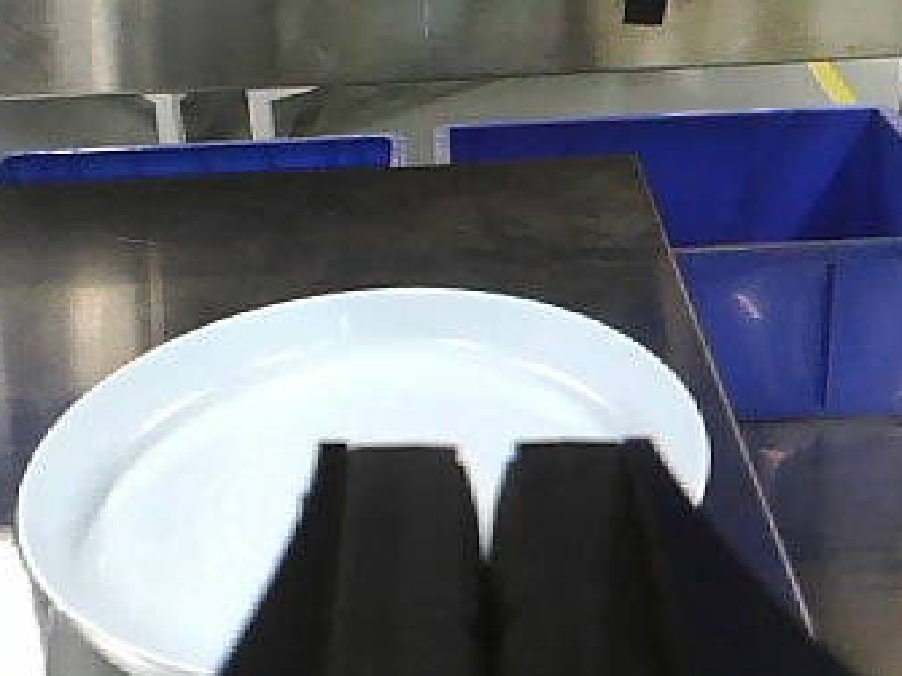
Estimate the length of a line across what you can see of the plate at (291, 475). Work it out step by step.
Physical span ≈ 18.5 cm
Edges: (34, 577), (630, 342)
Apparent span = sqrt((630 - 34)^2 + (577 - 342)^2) = 641 px
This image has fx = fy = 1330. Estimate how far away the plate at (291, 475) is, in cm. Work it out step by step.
Depth = focal length * physical span / apparent span = 1330 * 18.5 / 641 = 38.4 cm
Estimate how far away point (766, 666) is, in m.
0.084
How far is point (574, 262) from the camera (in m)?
0.522
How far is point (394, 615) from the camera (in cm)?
9.1
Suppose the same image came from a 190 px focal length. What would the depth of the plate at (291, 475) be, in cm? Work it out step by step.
Depth = focal length * physical span / apparent span = 190 * 18.5 / 641 = 5.5 cm
